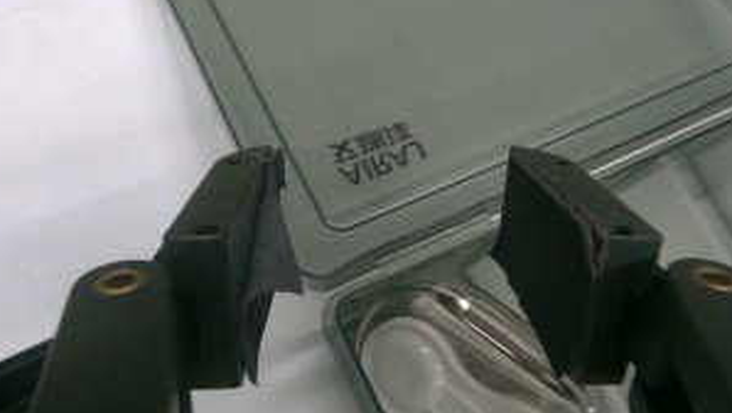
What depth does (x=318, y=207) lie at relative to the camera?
152 millimetres

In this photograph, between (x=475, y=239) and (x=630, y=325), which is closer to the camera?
(x=630, y=325)

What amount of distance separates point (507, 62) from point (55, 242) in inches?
6.26

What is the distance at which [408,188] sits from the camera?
160 millimetres

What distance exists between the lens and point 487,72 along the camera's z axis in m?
0.191

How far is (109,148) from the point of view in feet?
0.537

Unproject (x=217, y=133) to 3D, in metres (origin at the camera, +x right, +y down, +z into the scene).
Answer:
(-0.047, -0.023, 0.171)

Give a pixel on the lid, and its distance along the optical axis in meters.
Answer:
[482, 40], 0.196 meters

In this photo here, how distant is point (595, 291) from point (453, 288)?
0.048 meters

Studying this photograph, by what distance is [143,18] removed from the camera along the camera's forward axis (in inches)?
7.08

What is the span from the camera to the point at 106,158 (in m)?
0.163

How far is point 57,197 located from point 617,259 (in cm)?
15.1

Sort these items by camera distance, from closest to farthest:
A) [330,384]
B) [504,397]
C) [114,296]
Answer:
[114,296]
[504,397]
[330,384]

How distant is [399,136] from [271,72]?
0.048 meters

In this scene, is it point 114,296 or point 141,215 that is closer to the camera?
point 114,296

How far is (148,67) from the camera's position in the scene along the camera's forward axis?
174 mm

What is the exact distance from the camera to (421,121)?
0.177m

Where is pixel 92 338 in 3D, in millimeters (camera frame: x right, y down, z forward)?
(-33, 16, 63)
